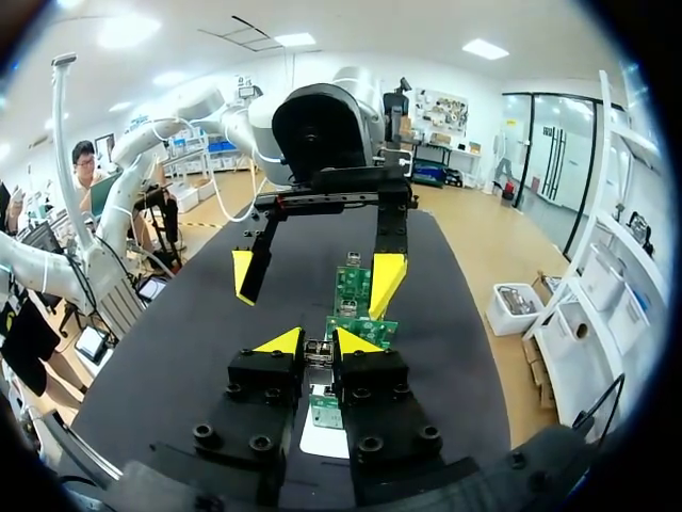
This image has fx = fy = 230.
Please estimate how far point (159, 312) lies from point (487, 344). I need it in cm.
63.5 centimeters.
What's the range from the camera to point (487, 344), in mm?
300 millimeters.
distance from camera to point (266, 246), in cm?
17.9 centimeters.
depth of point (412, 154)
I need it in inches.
125.1 inches.
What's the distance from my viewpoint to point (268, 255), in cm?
17.9 centimeters.
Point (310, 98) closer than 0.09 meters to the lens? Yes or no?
No.
